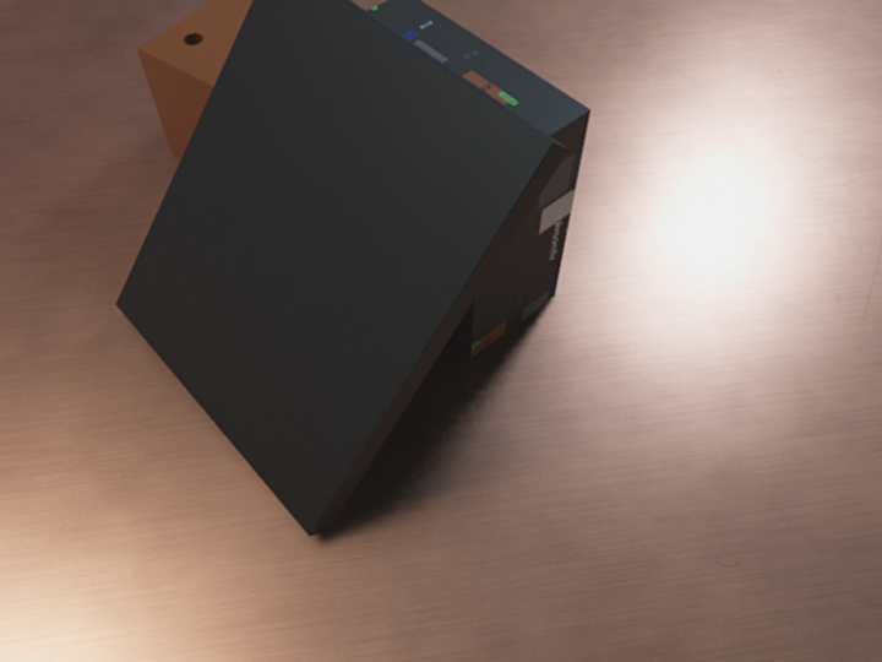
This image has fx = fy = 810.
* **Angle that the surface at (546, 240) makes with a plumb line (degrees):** 0
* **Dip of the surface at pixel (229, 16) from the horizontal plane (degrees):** 0
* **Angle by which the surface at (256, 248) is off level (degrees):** 48
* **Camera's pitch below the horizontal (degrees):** 53
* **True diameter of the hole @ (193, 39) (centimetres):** 1.0
